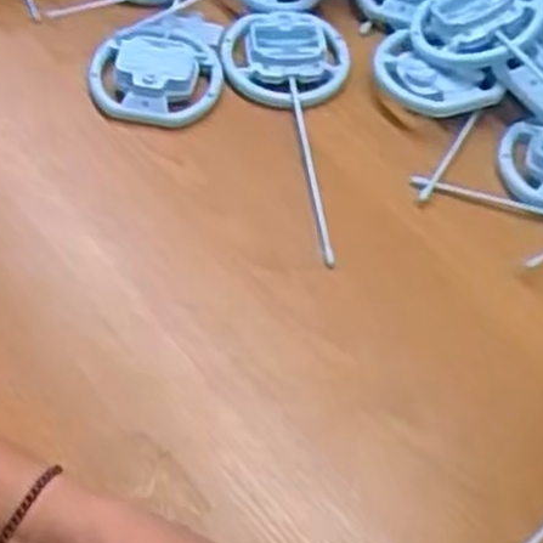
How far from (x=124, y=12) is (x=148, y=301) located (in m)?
0.30

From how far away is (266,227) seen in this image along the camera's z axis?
0.72m

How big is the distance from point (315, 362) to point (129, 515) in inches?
10.31

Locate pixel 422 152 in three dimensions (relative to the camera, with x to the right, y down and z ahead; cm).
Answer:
(12.1, -9.6, 78.7)

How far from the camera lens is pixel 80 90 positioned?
784mm

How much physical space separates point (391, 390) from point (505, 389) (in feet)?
0.25

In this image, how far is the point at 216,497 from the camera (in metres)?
0.59

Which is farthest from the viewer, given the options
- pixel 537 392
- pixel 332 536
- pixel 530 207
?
pixel 530 207

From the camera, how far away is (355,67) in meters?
0.84

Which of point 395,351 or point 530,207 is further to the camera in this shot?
point 530,207

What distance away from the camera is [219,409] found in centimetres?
62.9

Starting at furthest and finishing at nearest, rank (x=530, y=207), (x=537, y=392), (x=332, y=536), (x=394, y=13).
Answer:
(x=394, y=13), (x=530, y=207), (x=537, y=392), (x=332, y=536)

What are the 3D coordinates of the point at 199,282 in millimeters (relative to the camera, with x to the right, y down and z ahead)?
(-51, 8, 683)

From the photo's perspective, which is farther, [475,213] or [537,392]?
[475,213]

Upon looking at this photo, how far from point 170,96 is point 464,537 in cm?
39.6

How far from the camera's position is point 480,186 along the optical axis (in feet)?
2.52

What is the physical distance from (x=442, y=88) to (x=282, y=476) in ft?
1.21

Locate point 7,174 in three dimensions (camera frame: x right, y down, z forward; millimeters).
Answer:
(-201, -74, 724)

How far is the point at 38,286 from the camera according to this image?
2.205 ft

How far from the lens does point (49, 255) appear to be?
2.246 feet

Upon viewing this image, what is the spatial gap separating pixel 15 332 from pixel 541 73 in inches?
18.35

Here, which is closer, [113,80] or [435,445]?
[435,445]

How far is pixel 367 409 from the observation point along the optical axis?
648 millimetres
